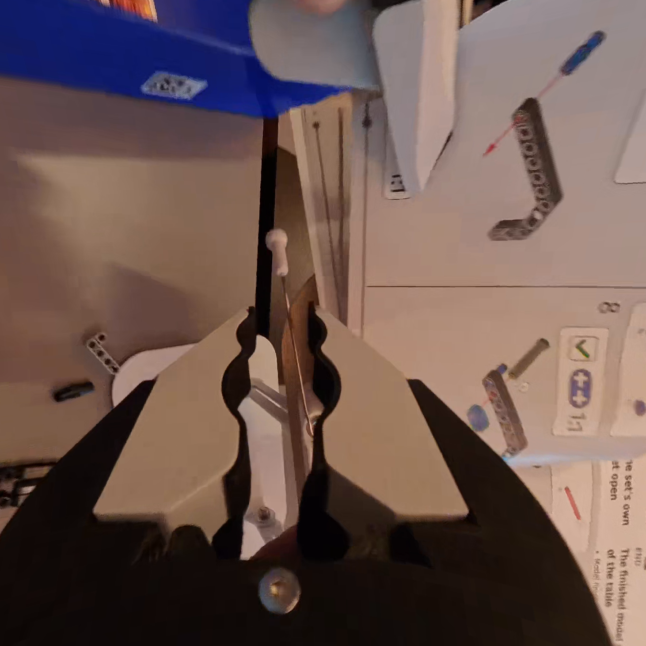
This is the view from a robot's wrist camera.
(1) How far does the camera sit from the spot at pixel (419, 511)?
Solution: 6 cm.
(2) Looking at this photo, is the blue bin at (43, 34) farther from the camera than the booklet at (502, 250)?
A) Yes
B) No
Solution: A)
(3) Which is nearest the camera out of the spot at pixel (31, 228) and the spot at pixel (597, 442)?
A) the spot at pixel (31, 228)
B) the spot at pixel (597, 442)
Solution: B)
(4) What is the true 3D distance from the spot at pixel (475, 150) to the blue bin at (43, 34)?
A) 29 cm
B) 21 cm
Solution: B)
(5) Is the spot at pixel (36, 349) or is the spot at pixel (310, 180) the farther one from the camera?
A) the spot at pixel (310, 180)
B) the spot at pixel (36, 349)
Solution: B)
